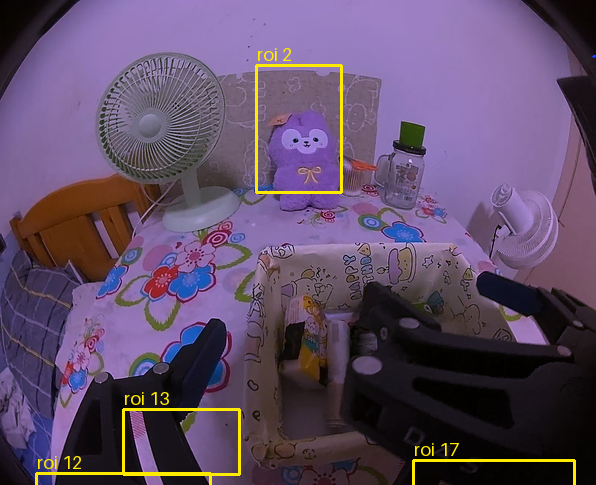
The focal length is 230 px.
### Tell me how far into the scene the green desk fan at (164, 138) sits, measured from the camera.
Roughly 244 millimetres.

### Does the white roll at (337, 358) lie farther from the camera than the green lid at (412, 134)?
No.

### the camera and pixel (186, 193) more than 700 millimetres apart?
No.

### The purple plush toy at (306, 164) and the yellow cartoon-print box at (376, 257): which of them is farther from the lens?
The purple plush toy.

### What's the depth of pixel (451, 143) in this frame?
Roughly 480 millimetres.

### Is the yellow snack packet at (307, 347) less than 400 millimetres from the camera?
Yes.

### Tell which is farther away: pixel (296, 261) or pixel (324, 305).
Pixel (324, 305).

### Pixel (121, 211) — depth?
Roughly 491 millimetres.

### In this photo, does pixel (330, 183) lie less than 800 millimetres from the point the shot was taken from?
Yes.

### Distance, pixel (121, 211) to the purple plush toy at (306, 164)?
Roughly 524 millimetres.

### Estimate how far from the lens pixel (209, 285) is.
Roughly 287 millimetres.

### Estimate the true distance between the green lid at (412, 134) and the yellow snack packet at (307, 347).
Roughly 417 millimetres.

